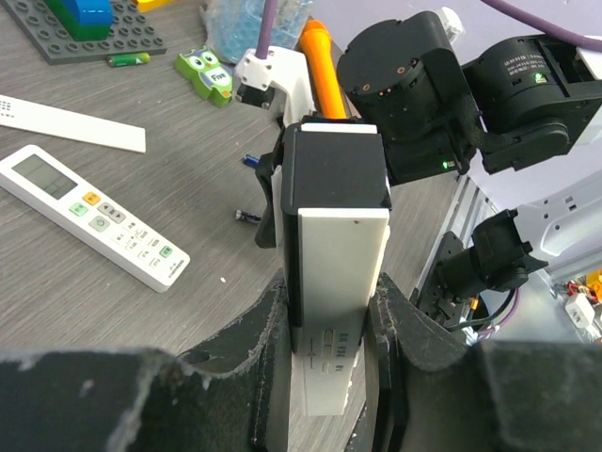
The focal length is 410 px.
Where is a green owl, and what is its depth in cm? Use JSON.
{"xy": [198, 65], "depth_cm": 46.6}
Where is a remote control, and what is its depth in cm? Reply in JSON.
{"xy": [31, 174], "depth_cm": 30.0}
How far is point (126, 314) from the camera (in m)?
0.314
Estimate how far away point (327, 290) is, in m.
0.102
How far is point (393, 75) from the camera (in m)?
0.230
